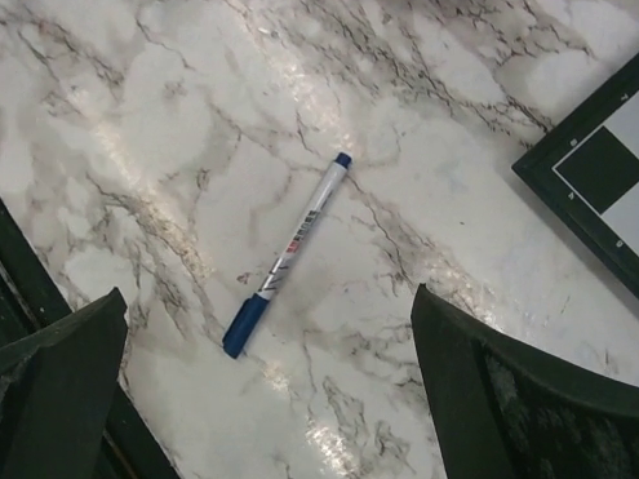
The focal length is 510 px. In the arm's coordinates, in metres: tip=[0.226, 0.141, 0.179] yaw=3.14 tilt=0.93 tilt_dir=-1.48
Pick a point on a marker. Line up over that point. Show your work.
Marker: pixel (251, 313)
Where the gripper would land: (312, 285)
Offset right in the picture ≈ -0.037 m
Offset up in the picture ≈ -0.016 m
Picture right, in the arm's axes = (cos(yaw), sin(yaw)) = (cos(3.14), sin(3.14)) = (-1.000, 0.002)
Picture up, in the arm's axes = (-sin(yaw), cos(yaw)) = (-0.002, -1.000)
Move = offset right · picture right + offset up · picture up = -0.037 · (-1.000, 0.002) + (-0.016) · (-0.002, -1.000) = (0.037, 0.016) m
New position = tip + move = (0.226, 0.141) + (0.037, 0.016) = (0.263, 0.157) m
Length of the move = √(0.037² + 0.016²) = 0.040 m
Lined up to begin with (within 0.02 m)? 0.040 ≥ 0.02, so no
